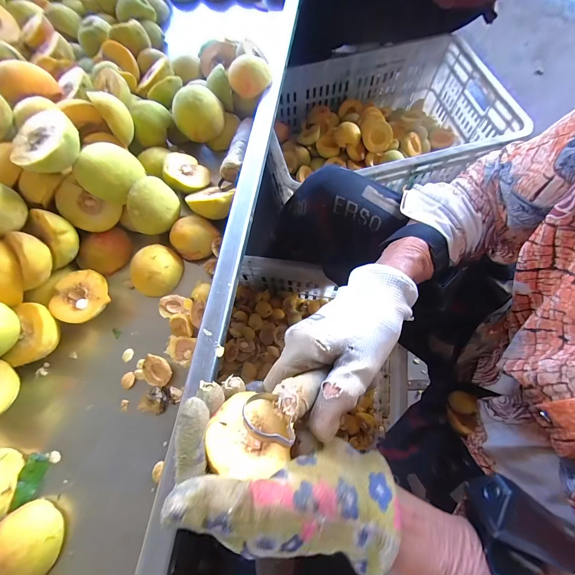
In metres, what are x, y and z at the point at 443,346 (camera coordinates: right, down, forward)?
(0.193, 0.073, 0.346)

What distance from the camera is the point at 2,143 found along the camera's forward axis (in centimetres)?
29.1

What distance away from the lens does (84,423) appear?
1.097 ft

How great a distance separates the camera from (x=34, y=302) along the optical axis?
29.9 cm

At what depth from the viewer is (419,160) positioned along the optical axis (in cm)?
54.9

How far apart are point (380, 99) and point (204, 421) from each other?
3.131ft

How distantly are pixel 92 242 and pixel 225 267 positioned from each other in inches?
6.69

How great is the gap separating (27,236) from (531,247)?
0.47 metres

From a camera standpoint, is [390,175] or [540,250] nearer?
[540,250]

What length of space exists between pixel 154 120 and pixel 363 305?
1.151 feet

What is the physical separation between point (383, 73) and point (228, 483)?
92.7cm

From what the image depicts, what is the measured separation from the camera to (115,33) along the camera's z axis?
0.41 m

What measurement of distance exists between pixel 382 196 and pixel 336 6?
1.889ft

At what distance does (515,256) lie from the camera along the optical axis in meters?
0.31

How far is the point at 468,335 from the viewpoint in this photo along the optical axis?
34.6 cm

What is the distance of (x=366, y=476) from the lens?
179mm

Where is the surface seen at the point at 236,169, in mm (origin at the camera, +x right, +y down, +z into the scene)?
(-61, -141, 337)

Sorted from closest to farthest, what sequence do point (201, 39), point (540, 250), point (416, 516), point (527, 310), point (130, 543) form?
1. point (416, 516)
2. point (540, 250)
3. point (527, 310)
4. point (130, 543)
5. point (201, 39)

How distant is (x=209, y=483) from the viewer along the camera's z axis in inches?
5.65

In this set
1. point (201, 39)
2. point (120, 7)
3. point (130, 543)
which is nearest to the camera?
point (130, 543)

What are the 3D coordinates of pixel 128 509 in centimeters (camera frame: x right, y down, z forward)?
(-18.6, 26.0, 32.8)

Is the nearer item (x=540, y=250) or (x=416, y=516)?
(x=416, y=516)
